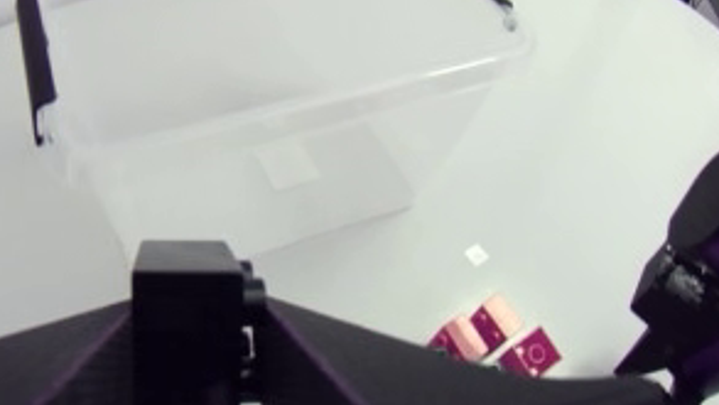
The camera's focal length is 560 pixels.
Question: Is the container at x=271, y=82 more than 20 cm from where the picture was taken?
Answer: Yes.

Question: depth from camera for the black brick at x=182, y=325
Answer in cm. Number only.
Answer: 9.5

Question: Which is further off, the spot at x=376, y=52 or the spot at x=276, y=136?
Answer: spot at x=376, y=52

